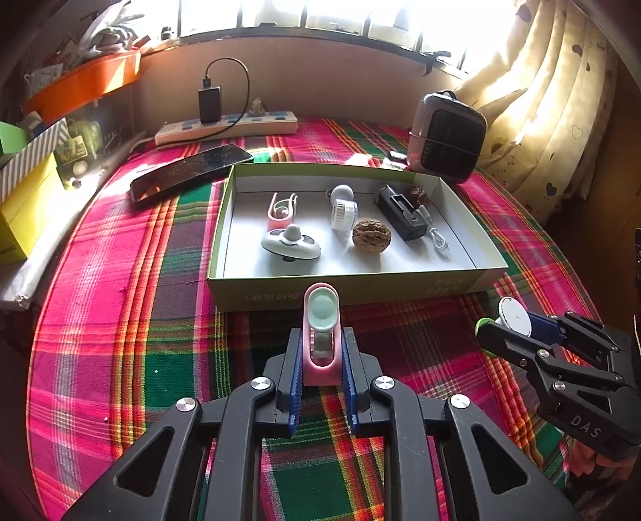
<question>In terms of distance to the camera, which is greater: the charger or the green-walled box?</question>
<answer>charger</answer>
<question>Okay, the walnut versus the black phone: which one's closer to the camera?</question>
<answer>walnut</answer>
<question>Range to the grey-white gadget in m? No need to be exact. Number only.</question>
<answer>0.17</answer>
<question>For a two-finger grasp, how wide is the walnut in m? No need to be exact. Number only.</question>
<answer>0.03</answer>
